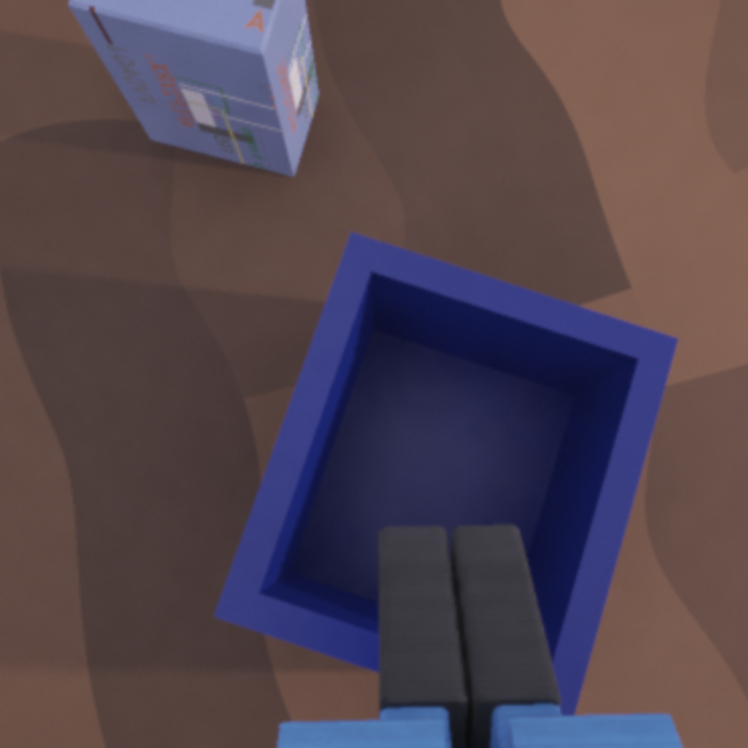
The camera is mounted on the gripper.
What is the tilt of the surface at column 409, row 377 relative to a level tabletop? roughly 0 deg
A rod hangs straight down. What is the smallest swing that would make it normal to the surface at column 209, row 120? roughly 90 deg
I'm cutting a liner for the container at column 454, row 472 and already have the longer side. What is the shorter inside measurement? roughly 0.06 meters
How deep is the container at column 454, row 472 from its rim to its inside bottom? roughly 0.06 meters
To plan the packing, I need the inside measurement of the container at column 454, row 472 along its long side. roughly 0.07 meters
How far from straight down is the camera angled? roughly 10 deg
